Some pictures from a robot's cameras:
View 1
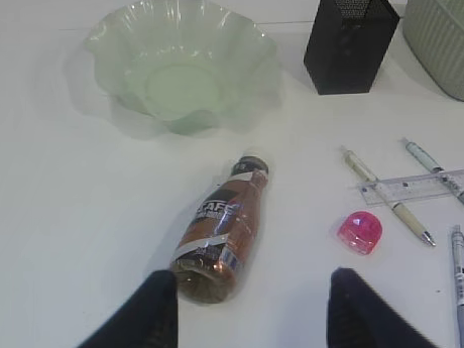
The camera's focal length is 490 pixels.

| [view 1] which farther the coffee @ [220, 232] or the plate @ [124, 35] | the plate |
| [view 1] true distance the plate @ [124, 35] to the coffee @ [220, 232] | 30.3 cm |
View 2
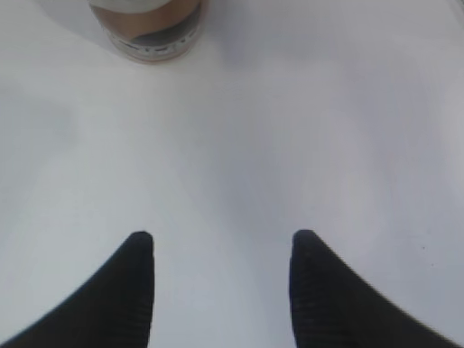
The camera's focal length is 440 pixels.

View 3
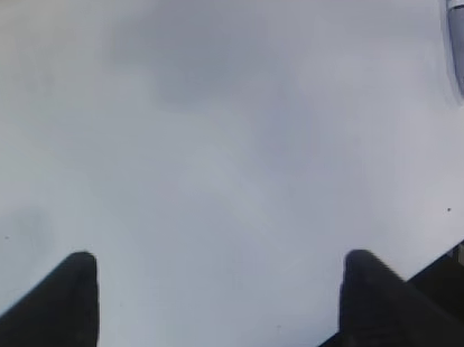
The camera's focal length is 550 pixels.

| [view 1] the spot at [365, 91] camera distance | 64.2 cm |
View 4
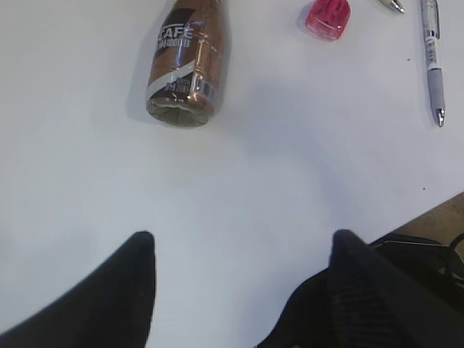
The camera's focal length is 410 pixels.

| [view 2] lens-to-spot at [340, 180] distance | 29.8 cm |
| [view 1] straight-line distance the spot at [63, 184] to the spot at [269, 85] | 24.6 cm |
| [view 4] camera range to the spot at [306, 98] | 38.4 cm |
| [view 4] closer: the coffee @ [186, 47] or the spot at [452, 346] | the spot at [452, 346] |
